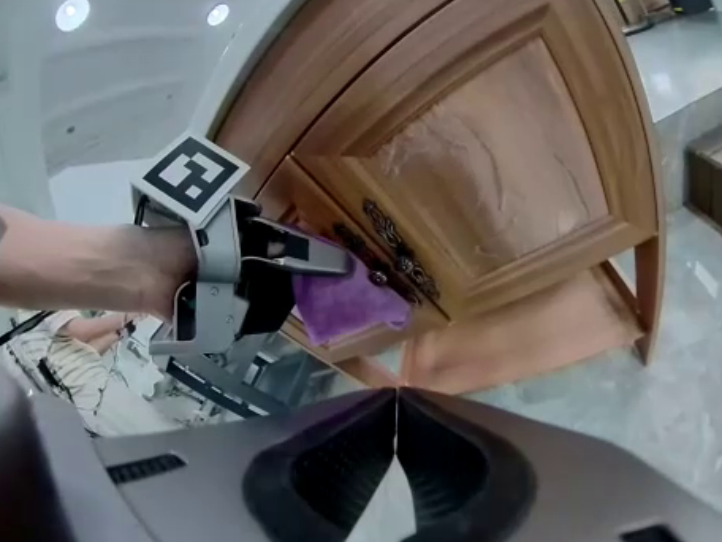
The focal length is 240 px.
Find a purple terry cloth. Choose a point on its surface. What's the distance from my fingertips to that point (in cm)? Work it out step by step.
Where the fingertips would meet: pixel (382, 385), depth ~ 10.7 cm
Purple terry cloth: pixel (336, 306), depth ~ 22.7 cm
Forward = object depth - fingertip depth = 22.7 - 10.7 = 12.0 cm
Right of the fingertips ~ -5.2 cm
Down from the fingertips ~ -2.0 cm
Distance = sqrt(forward**2 + right**2 + down**2) = sqrt(12.0**2 + (-5.2)**2 + (-2.0)**2) = 13.2 cm
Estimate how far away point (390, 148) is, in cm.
19.6
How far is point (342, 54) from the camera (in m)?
0.145
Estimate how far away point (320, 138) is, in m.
0.192
